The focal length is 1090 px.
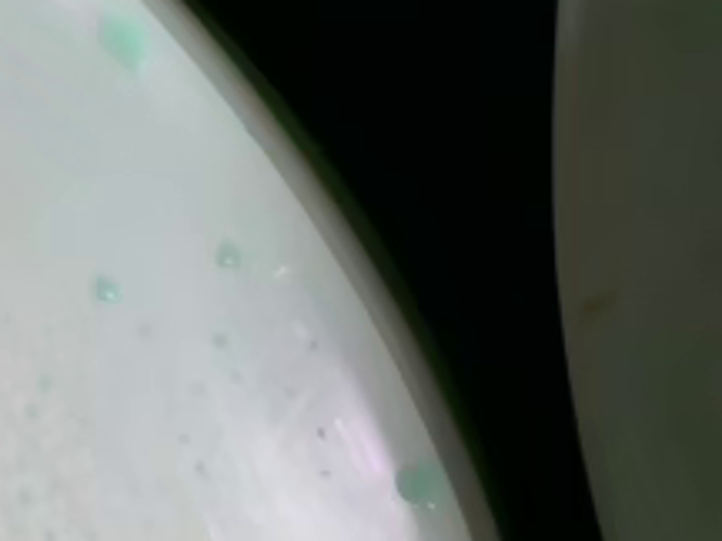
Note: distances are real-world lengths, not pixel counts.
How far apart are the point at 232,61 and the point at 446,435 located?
3.4 centimetres

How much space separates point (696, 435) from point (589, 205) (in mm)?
20

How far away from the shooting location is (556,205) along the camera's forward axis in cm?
8.1

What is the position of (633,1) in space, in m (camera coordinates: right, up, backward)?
(0.019, 0.019, -0.075)

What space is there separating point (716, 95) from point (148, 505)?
6.3 centimetres

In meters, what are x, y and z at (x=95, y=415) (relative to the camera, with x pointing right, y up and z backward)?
(-0.024, -0.013, -0.102)

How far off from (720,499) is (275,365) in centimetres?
3.8

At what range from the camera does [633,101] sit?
7.7cm

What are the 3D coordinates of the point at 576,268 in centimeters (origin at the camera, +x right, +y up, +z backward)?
(1.7, 0.0, -8.1)

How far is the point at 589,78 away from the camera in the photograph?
78 mm

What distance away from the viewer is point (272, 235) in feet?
0.297

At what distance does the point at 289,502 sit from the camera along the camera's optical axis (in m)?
0.096

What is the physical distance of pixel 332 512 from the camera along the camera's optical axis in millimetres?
95

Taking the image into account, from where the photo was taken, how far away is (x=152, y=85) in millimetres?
91

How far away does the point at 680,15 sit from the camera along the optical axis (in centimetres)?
7.4

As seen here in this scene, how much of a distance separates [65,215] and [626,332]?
0.049m

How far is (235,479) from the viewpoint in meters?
0.098

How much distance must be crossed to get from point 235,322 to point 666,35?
1.66 inches
